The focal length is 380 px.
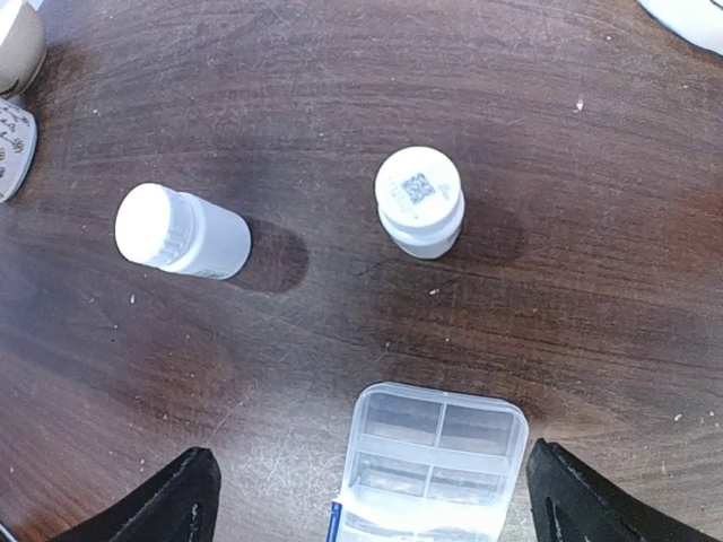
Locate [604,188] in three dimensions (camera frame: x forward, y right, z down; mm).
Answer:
(145, 105, -35)

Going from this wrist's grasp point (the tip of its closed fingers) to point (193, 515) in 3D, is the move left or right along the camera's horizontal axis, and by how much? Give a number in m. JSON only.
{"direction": "left", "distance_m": 0.047}

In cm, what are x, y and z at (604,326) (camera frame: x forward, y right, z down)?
(13.8, 10.0, 2.5)

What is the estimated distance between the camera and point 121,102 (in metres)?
0.21

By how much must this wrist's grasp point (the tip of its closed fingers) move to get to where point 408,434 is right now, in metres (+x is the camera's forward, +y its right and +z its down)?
(0.057, 0.016, 0.015)

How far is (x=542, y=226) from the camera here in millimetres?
149

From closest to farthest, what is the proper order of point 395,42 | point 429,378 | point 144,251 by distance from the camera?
point 144,251
point 429,378
point 395,42

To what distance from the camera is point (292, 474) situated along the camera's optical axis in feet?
0.51

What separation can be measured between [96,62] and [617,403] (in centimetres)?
40.9

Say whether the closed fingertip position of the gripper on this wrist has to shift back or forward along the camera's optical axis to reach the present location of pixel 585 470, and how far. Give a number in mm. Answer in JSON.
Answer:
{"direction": "back", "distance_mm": 21}

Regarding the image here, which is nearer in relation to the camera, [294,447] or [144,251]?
[144,251]

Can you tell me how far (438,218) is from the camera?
0.355 feet

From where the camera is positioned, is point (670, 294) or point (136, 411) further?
point (136, 411)

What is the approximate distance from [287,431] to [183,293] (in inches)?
3.38

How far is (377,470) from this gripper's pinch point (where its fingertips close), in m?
0.07

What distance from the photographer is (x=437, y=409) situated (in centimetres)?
14.8

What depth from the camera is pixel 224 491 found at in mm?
162

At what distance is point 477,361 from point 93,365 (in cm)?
21.7

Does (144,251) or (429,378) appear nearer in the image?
(144,251)

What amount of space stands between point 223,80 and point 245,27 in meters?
0.04

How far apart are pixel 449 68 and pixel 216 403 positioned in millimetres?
198

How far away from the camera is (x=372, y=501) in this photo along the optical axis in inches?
5.83

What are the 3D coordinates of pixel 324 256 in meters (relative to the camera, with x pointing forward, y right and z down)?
(0.166, -0.018, -0.005)

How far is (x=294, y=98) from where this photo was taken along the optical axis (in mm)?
180

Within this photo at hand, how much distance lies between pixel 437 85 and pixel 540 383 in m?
0.14

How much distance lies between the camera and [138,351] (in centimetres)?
18.1

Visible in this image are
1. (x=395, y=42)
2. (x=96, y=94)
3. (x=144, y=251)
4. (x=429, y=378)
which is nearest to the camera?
(x=144, y=251)
